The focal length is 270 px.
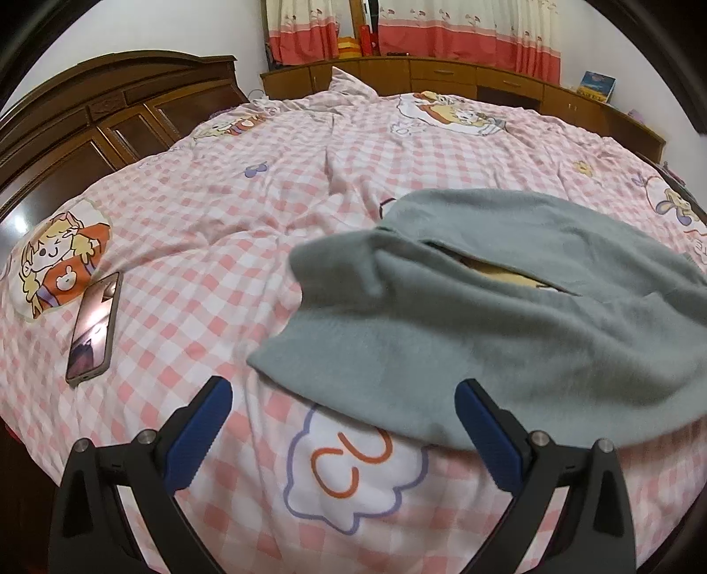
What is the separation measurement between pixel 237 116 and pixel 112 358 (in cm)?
90.5

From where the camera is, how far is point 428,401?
0.454ft

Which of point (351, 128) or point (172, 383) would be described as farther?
point (351, 128)

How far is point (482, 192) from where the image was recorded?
0.285m

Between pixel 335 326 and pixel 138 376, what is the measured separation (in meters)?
0.167

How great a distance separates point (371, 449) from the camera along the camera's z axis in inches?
5.17

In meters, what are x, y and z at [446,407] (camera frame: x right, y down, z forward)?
(0.057, 0.058, 0.133)

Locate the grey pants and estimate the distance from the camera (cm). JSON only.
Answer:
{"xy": [508, 318], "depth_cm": 14.5}

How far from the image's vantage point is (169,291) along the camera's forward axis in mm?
246

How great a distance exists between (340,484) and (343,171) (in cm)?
37.1

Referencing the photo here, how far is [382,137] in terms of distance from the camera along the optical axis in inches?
17.88

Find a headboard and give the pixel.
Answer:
[88,128]

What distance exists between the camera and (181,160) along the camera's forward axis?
48.8 centimetres

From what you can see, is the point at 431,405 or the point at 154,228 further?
the point at 154,228

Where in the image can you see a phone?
(94, 329)

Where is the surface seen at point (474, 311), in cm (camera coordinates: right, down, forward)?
(8.0, 0.6, 15.1)

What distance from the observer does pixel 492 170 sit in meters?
0.355

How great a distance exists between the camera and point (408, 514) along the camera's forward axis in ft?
0.344

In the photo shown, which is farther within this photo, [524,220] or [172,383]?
[524,220]

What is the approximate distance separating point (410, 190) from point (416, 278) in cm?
23.6

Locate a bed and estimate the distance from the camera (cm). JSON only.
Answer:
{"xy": [265, 212], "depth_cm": 34.0}
